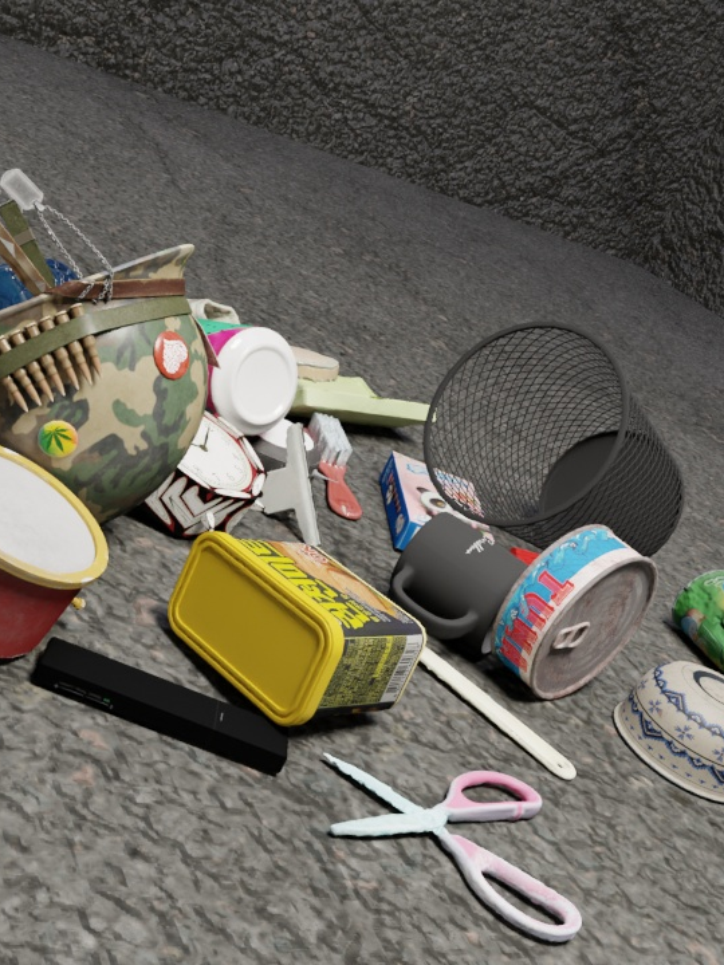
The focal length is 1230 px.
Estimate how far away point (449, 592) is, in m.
0.89
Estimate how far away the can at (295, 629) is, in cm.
77.6
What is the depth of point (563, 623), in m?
0.89
